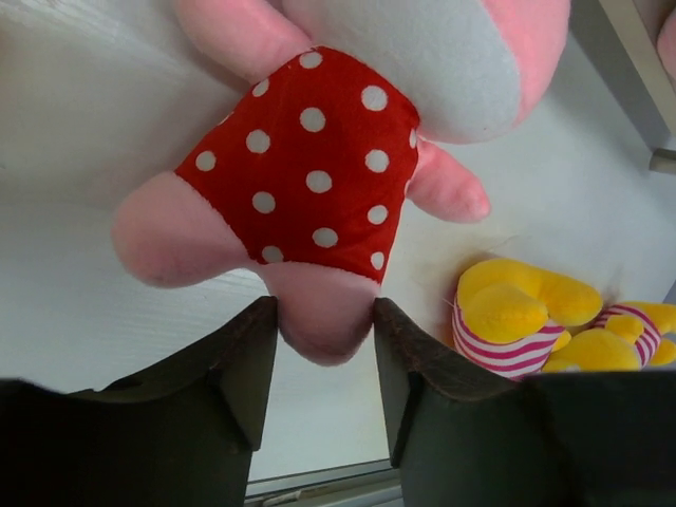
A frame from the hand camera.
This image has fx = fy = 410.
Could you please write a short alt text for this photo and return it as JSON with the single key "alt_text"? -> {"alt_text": "A robot gripper's dark jaws around the leg of a pink plush toy in a red polka-dot outfit, with yellow plush toys in striped outfits nearby."}
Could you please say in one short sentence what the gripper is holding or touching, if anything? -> The gripper's jaws are closed around, or nearly around, one leg of a pink plush toy.
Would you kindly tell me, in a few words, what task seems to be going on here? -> Picking up a plush toy
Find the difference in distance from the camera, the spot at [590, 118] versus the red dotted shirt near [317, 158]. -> 208 millimeters
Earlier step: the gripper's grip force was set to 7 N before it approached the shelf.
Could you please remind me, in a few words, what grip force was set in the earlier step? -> 7 N
